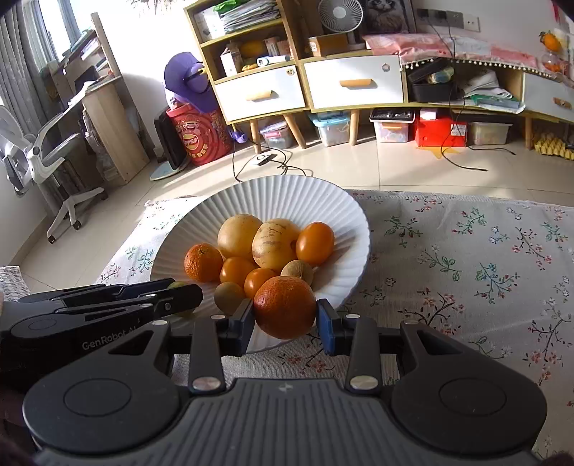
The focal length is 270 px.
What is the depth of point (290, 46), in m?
0.793
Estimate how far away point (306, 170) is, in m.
1.000
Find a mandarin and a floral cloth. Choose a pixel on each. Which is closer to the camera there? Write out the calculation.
Mandarin: pixel (285, 307), depth ≈ 12.3 cm
Floral cloth: pixel (466, 258), depth ≈ 20.5 cm
Compare the depths: 12.3 < 20.5
Answer: mandarin
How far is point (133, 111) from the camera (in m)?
1.426
